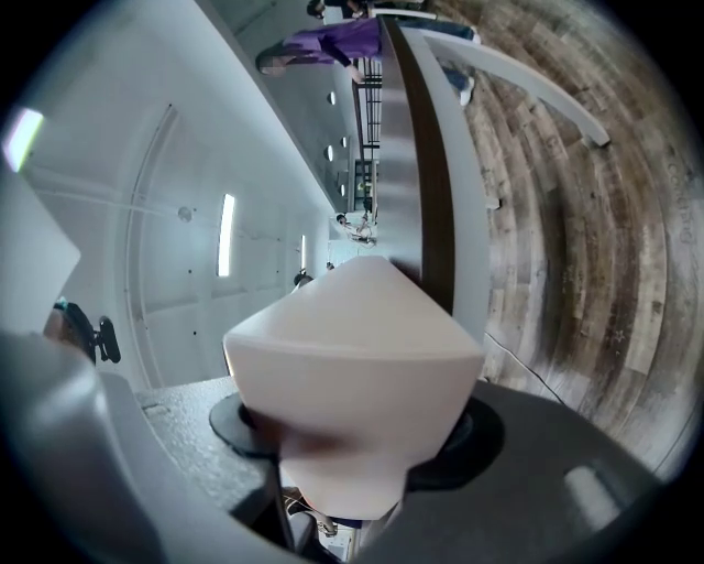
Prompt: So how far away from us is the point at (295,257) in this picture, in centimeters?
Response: The camera is 581.0 centimeters from the point at (295,257).

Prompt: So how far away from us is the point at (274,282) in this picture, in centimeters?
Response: The camera is 482.9 centimeters from the point at (274,282).

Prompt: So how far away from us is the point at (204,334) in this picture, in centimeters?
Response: The camera is 237.2 centimeters from the point at (204,334).

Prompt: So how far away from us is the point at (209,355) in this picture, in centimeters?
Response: The camera is 244.4 centimeters from the point at (209,355).

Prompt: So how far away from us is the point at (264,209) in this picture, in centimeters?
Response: The camera is 395.1 centimeters from the point at (264,209).

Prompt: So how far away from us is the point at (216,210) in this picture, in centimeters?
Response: The camera is 245.6 centimeters from the point at (216,210).

